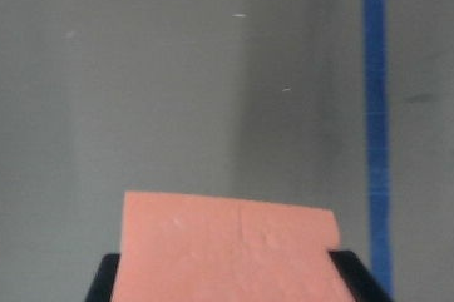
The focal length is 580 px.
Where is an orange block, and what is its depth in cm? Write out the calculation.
Position in the image: (230, 285)
Opposite edges: (116, 282), (343, 282)
Apparent size = 343 - 116 = 227 px
True size ~ 5.4 cm
Depth = focal length * true size / apparent size = 580 * 5.4 / 227 = 13.8 cm
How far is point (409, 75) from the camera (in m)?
0.258
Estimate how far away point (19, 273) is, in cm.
26.5
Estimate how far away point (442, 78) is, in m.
0.258
